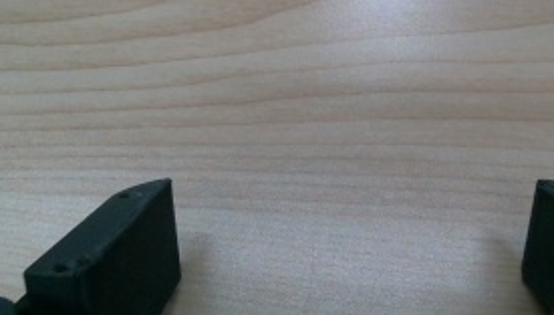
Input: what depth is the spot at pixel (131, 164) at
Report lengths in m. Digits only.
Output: 0.122
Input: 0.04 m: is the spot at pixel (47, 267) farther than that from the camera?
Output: yes
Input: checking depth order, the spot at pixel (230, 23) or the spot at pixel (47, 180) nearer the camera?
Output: spot at pixel (47, 180)
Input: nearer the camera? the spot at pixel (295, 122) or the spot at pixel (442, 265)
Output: spot at pixel (442, 265)
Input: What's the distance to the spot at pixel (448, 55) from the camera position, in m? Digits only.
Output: 0.133
